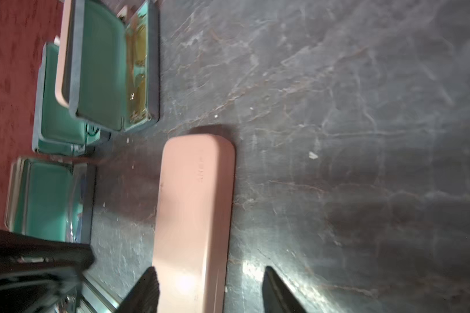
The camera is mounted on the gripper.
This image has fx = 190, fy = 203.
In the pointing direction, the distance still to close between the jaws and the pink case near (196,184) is 7.6 cm.
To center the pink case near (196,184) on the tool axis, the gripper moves 1.2 cm to the left and 0.5 cm up.
